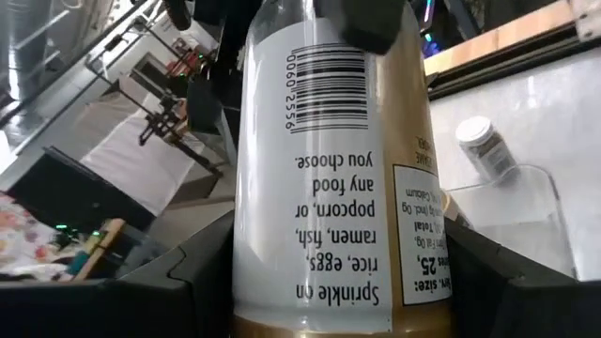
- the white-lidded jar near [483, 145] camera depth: 41.3 cm
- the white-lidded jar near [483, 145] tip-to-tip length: 9.6 cm
